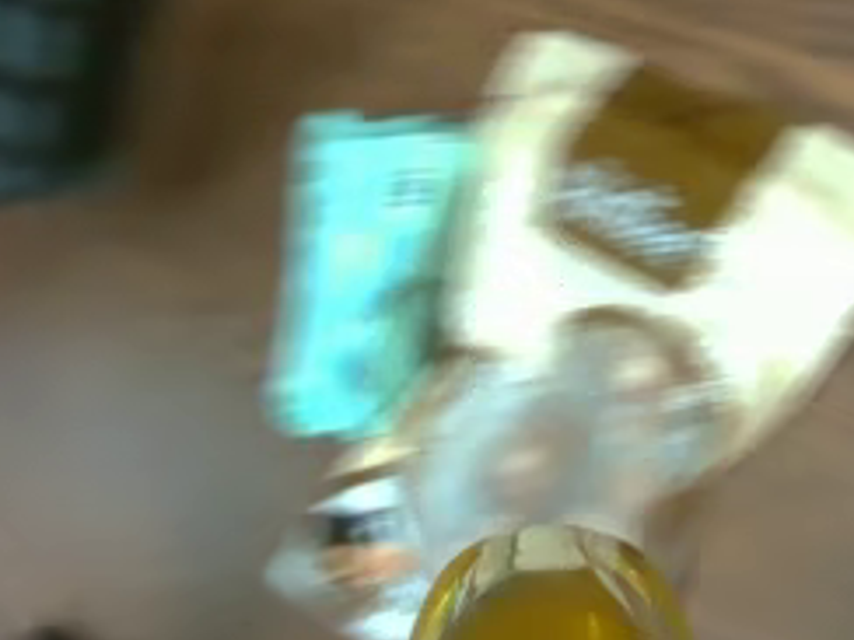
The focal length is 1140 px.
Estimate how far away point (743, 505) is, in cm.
35.5
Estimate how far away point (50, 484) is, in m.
0.588
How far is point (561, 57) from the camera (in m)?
0.385
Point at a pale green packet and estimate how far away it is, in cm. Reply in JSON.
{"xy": [383, 173], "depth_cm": 39.9}
